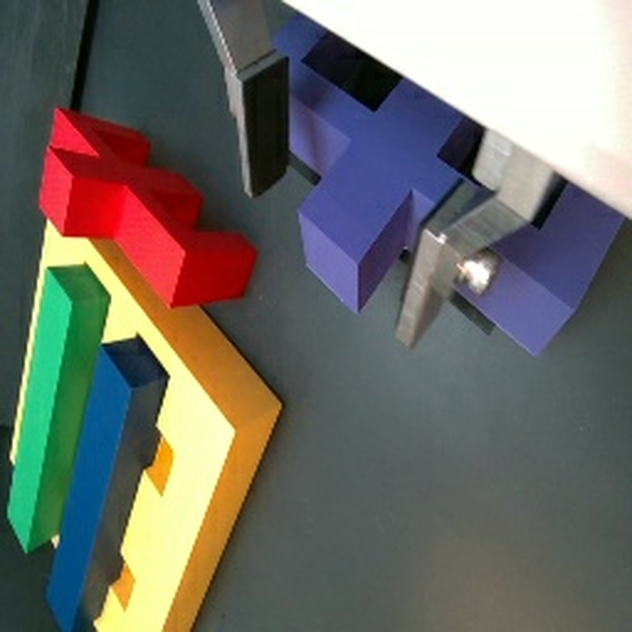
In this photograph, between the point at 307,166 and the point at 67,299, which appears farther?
the point at 67,299

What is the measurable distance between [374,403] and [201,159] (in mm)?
192

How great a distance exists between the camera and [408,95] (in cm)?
16.4

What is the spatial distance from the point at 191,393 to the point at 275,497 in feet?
0.301

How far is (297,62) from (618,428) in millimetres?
198

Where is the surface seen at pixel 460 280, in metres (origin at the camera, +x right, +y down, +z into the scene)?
(0.059, -0.011, 0.151)

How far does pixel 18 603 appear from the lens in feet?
1.294

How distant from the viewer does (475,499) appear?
0.216 m

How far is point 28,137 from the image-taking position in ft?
1.224

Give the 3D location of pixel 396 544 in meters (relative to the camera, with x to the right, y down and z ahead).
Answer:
(0.055, 0.107, 0.244)

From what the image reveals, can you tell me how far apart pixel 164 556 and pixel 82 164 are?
21.0 centimetres

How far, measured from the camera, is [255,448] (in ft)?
0.887

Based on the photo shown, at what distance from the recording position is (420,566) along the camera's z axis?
0.236m

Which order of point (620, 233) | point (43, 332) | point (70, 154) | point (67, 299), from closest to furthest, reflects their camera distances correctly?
point (620, 233)
point (70, 154)
point (67, 299)
point (43, 332)

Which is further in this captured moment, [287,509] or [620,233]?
[287,509]

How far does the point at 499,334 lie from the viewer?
203 mm

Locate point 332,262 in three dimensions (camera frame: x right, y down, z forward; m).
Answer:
(0.009, -0.017, 0.155)

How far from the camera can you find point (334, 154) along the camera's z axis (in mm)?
173

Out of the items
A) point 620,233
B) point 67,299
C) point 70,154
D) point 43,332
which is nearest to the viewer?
point 620,233

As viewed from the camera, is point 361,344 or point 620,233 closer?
point 620,233

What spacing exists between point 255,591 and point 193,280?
0.651 feet

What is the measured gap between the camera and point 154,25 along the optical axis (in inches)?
12.44

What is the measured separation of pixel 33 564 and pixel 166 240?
0.370 metres
